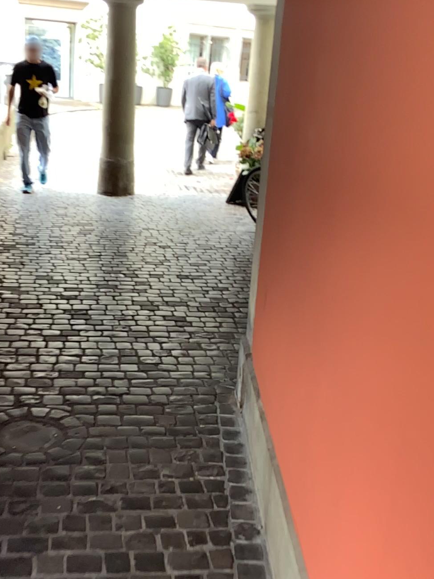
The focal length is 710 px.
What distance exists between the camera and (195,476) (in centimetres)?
250

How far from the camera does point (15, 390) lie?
9.88ft

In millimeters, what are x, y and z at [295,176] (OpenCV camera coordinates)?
(227, -327, 2066)

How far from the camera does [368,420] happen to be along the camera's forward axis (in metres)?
1.26

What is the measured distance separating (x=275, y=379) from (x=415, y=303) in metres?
1.10

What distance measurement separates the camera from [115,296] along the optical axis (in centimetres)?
444

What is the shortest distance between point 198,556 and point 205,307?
240 centimetres

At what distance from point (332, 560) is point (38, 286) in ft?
11.2

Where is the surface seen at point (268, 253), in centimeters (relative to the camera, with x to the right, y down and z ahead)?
(16, -11, 224)

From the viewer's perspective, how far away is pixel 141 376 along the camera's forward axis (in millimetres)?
3284

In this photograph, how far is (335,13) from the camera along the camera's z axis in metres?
1.69

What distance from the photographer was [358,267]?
1398 millimetres

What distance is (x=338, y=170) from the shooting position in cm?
158

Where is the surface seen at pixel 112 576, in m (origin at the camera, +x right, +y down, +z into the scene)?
(-0.29, 0.81, 1.96)

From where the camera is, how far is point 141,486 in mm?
2408

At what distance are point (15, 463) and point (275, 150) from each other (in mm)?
1398
